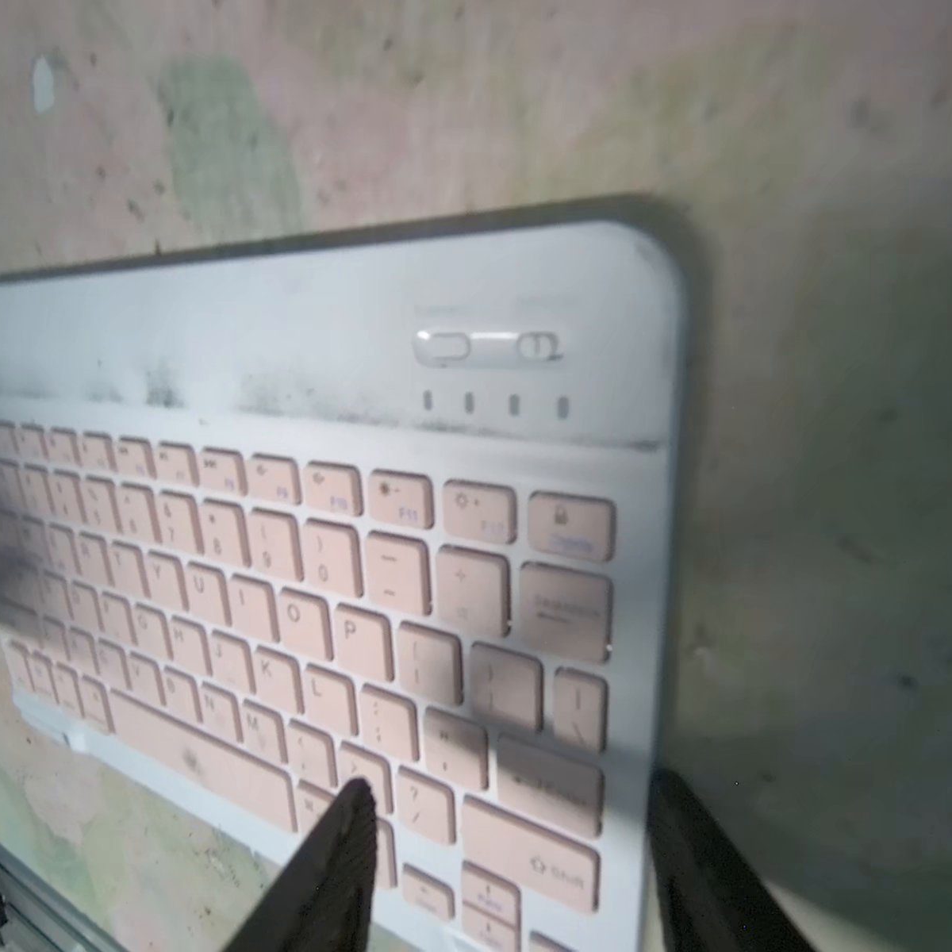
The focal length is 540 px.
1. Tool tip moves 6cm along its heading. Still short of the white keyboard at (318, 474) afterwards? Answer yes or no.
No.
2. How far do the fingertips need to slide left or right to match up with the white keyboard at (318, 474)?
Left: 3.6cm.
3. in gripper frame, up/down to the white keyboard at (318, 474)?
Up: 4.3cm.
